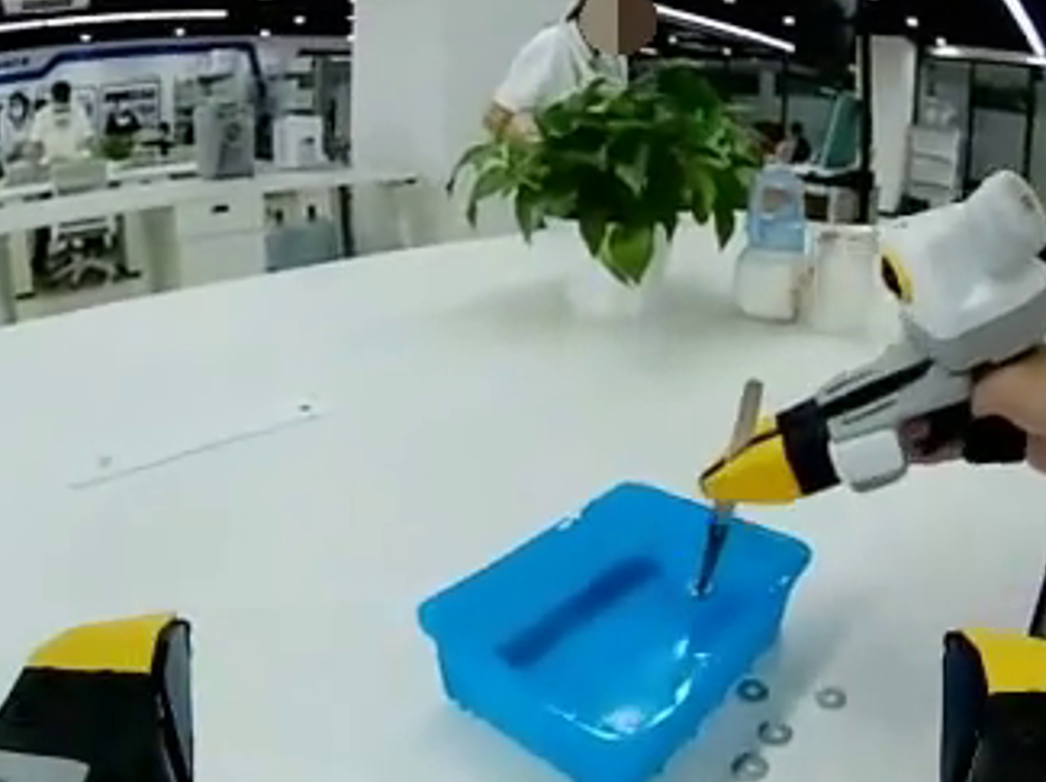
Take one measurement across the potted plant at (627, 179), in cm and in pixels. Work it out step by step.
Real span ~ 33.0 cm
Edges: (526, 234), (739, 120)
Span in pixels = sqrt((739 - 526)**2 + (234 - 120)**2) = 242 px
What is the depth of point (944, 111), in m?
4.914
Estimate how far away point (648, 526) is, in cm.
38.3
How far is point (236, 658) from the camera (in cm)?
28.8
